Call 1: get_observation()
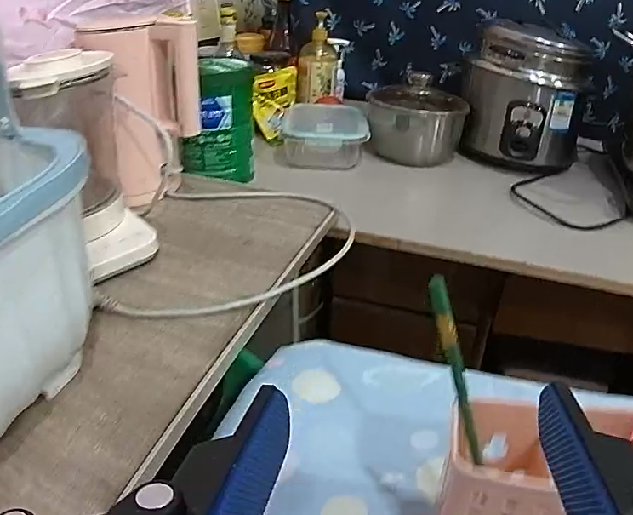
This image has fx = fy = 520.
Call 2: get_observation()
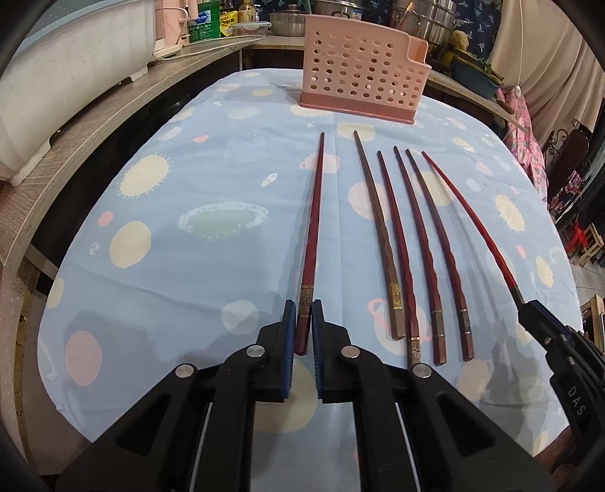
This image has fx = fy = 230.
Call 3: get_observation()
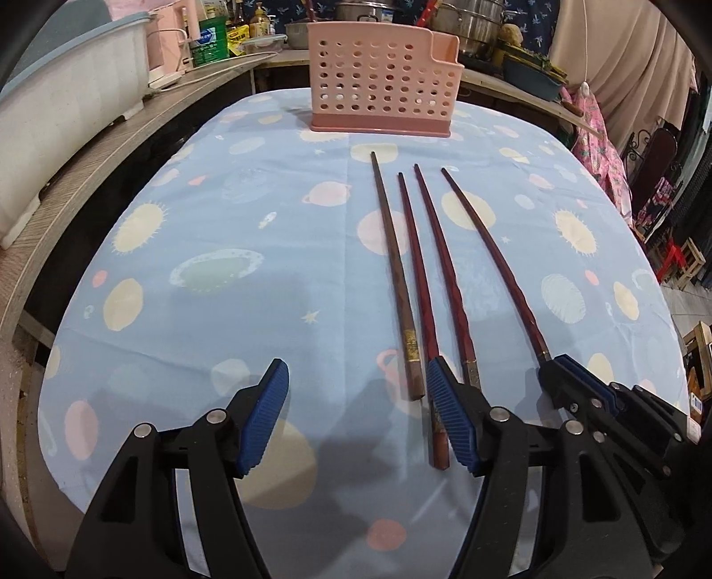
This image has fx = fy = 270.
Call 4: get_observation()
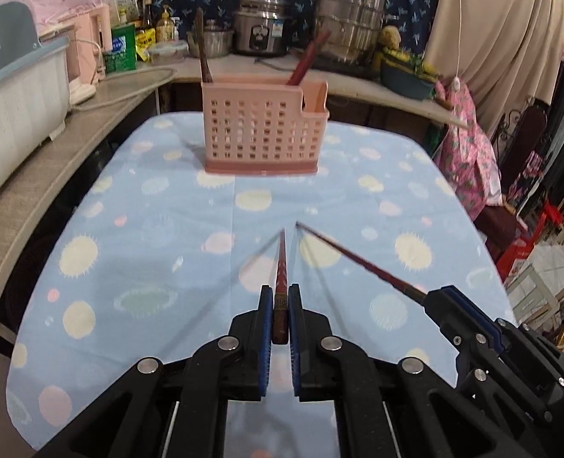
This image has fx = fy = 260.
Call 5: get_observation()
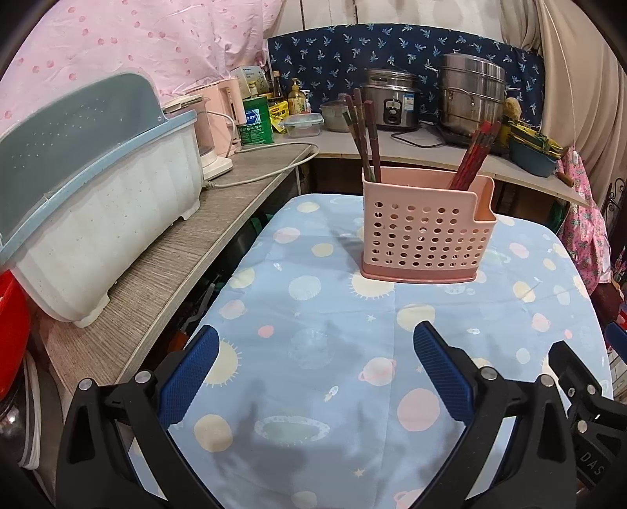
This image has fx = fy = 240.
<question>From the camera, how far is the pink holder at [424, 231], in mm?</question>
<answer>272 millimeters, roughly.</answer>
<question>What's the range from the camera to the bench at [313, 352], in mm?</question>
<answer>I'd say 262 millimeters.</answer>
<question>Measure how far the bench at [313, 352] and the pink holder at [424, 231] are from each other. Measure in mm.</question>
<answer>Best guess: 196 millimeters.</answer>
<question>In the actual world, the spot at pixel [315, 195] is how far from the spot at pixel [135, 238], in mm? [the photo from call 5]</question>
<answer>Around 395 millimeters.</answer>
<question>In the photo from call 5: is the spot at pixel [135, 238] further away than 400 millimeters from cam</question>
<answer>no</answer>
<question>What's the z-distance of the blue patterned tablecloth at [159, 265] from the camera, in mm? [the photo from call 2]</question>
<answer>152 millimeters or so.</answer>
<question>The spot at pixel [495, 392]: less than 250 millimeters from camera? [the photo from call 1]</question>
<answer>no</answer>
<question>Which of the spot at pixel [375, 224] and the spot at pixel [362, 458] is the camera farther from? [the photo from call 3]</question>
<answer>Farther: the spot at pixel [375, 224]</answer>
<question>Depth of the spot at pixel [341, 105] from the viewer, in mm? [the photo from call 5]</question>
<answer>Roughly 770 millimeters from the viewpoint.</answer>
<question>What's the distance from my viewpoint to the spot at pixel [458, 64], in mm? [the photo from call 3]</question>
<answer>Roughly 227 millimeters from the viewpoint.</answer>
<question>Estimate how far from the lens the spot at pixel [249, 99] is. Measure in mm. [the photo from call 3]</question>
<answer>It's about 398 millimeters away.</answer>
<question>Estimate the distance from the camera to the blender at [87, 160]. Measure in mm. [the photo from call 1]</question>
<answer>352 millimeters.</answer>
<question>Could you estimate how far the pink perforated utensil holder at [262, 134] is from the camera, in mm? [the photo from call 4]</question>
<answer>Close to 361 millimeters.</answer>
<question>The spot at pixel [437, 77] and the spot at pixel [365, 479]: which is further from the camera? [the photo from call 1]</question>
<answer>The spot at pixel [437, 77], I'd say.</answer>
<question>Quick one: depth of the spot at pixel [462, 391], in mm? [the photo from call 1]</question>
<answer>282 millimeters, roughly.</answer>
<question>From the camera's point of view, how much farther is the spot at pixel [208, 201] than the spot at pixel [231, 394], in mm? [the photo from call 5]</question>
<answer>by 220 millimeters</answer>
